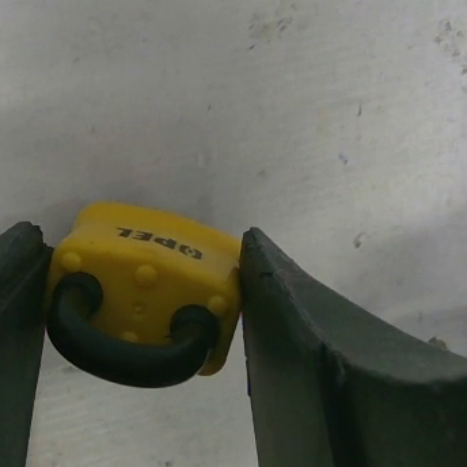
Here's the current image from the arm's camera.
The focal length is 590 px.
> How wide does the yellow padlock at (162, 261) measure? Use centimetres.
The yellow padlock at (162, 261) is roughly 4.3 centimetres across.
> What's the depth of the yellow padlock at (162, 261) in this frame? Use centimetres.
The yellow padlock at (162, 261) lies at roughly 13.0 centimetres from the camera.
